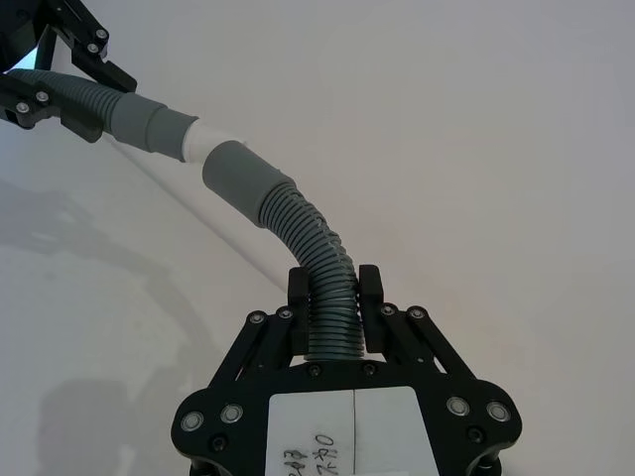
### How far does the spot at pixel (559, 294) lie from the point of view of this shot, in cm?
Depth: 33.3 centimeters.

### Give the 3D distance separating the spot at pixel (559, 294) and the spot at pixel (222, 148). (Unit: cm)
That's roughly 30.6 centimeters.

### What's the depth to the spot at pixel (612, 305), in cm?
Close to 32.1 centimeters.

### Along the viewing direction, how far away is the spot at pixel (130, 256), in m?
It's about 0.390 meters away.

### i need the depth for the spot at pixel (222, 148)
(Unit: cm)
Roughly 18.3 centimeters from the viewpoint.

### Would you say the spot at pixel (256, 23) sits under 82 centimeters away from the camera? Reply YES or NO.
YES

